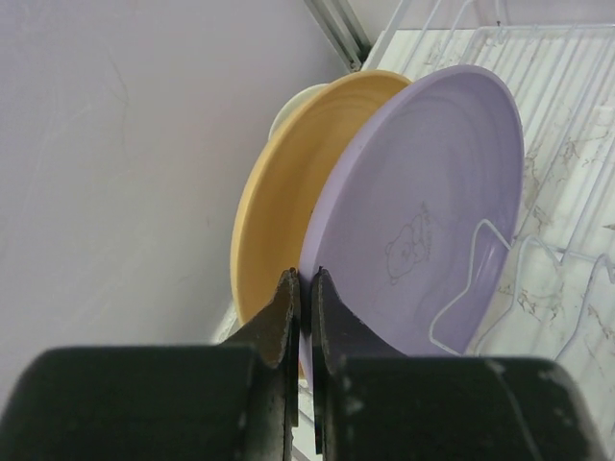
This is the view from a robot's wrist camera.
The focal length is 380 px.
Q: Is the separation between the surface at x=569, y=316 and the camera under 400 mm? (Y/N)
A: Y
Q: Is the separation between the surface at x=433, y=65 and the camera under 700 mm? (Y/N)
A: Y
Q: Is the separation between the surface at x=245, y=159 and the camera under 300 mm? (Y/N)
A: N
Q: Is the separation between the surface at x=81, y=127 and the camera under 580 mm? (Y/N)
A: Y
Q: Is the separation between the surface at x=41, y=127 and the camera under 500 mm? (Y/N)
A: Y
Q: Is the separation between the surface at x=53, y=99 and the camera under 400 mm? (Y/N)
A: Y
